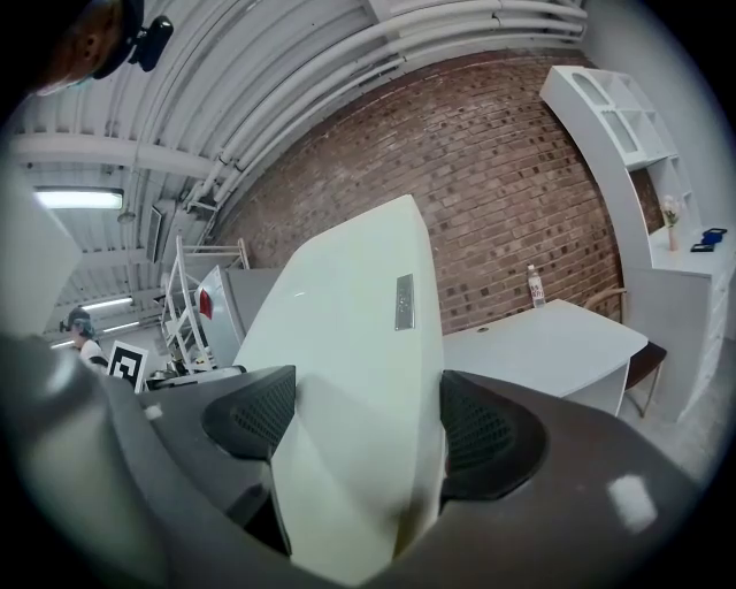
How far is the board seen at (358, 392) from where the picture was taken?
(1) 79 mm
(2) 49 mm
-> 1
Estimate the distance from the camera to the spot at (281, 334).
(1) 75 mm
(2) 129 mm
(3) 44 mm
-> 2
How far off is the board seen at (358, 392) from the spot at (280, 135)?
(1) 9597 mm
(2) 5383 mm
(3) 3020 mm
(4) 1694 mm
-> 4
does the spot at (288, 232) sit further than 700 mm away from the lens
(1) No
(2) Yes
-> 2
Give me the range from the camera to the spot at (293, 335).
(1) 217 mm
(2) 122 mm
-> 2
